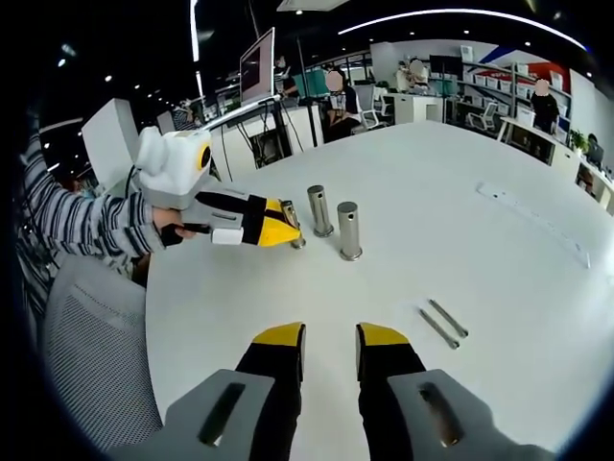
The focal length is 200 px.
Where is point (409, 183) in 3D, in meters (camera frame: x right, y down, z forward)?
(0.160, -0.092, 0.330)

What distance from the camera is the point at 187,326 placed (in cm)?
18.1

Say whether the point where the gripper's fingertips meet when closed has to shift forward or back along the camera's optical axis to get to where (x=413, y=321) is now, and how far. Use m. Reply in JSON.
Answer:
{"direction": "forward", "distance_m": 0.030}

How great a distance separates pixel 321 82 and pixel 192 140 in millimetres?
1740

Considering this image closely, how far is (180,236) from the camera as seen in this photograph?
19.6cm

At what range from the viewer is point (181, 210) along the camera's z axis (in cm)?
15.9

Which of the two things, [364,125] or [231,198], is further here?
[364,125]

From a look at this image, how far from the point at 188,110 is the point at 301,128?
313.3 cm

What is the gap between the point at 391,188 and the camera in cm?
32.4

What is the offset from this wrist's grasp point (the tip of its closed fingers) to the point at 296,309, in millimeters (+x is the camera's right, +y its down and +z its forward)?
(-26, 10, 61)

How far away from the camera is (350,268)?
215mm

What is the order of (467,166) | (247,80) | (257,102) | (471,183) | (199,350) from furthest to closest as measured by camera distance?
(247,80) → (257,102) → (467,166) → (471,183) → (199,350)

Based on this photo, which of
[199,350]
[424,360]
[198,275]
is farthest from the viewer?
[198,275]

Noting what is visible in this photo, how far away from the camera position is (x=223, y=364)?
0.147m

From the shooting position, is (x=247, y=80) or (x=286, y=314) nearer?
(x=286, y=314)

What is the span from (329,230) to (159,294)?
268 mm

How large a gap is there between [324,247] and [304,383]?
0.512 ft

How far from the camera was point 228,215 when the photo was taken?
189mm

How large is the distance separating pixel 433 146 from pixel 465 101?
4992 mm

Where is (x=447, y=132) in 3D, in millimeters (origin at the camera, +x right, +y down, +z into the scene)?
(506, -408, 607)

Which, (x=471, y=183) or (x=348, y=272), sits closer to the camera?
(x=348, y=272)

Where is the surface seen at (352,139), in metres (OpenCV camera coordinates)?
(0.104, -0.300, 0.581)

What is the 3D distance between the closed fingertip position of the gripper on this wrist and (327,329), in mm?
46

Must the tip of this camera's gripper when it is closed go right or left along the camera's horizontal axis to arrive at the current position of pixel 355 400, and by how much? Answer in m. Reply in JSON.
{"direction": "right", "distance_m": 0.023}

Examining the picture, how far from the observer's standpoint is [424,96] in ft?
8.425

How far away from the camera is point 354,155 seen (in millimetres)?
470

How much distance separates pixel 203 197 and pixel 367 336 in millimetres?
206
